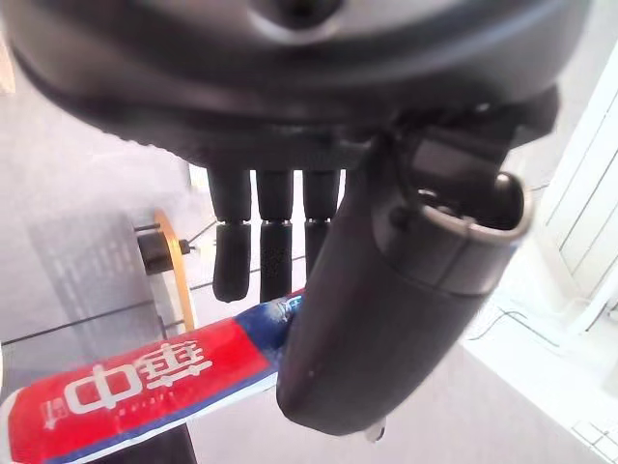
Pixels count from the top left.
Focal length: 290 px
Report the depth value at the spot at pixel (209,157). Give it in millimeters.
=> about 68 millimeters
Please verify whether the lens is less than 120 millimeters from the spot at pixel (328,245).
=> yes
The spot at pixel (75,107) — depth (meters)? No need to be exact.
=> about 0.06 meters
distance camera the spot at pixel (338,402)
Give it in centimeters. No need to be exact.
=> about 8 centimeters
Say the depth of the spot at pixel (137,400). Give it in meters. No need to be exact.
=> about 0.10 meters
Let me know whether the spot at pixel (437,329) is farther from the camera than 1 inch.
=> yes
